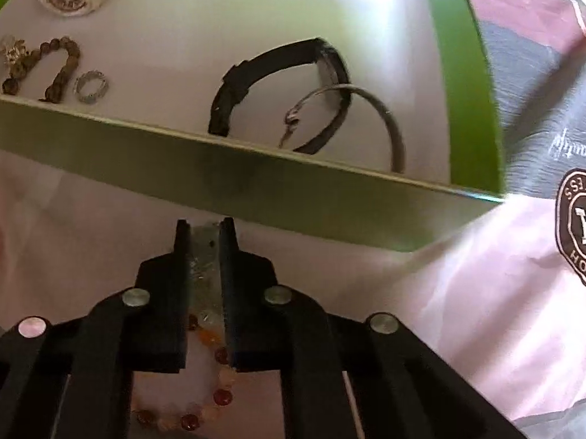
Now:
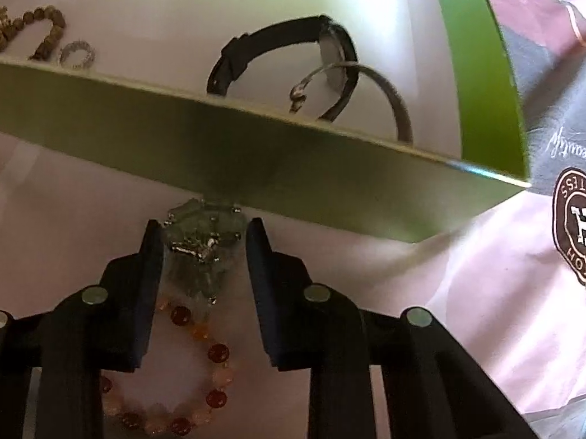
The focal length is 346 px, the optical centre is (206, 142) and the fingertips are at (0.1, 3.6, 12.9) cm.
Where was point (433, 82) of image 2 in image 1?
[427, 93]
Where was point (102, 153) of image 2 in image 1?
[117, 177]
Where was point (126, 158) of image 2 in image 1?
[139, 182]
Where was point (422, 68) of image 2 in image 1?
[418, 79]
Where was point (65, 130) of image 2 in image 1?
[82, 158]
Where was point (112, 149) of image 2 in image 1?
[126, 174]
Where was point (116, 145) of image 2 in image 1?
[128, 171]
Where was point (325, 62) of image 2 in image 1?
[320, 84]
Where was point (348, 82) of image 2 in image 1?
[342, 101]
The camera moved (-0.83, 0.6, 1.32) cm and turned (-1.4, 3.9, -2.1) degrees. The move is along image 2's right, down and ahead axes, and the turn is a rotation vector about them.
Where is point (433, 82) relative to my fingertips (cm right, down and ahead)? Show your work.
In image 1: (427, 93)
Lens distortion: too large to triangulate
Depth ≈ 13.9 cm
Right of the camera ≈ 11.0 cm
Down from the camera ≈ -2.9 cm
Offset = (right, down, depth) - fingertips = (11.0, -2.9, 13.9) - (0.1, 3.6, 12.9) = (10.9, -6.5, 1.0) cm
If I closed now, would that point be between the fingertips? no
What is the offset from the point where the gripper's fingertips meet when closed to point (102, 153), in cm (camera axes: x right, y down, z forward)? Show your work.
In image 1: (117, 177)
Lens distortion: too large to triangulate
Depth ≈ 13.4 cm
Right of the camera ≈ -4.2 cm
Down from the camera ≈ 0.4 cm
Offset = (right, down, depth) - fingertips = (-4.2, 0.4, 13.4) - (0.1, 3.6, 12.9) = (-4.3, -3.2, 0.5) cm
If I closed now, would that point be between the fingertips? no
